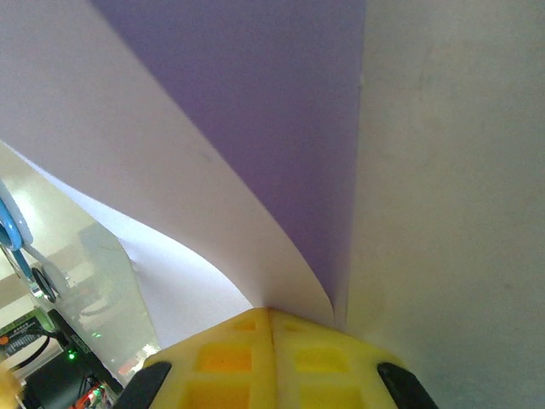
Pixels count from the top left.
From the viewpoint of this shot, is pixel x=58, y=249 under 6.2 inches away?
nope
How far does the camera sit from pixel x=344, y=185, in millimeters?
approx. 55 millimeters
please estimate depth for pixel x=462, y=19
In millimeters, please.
approx. 36 millimeters
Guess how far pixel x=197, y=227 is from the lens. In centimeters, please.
approx. 9.2 centimeters
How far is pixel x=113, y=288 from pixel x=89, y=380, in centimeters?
approx. 28.5 centimeters
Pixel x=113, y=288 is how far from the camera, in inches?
approx. 8.4 inches
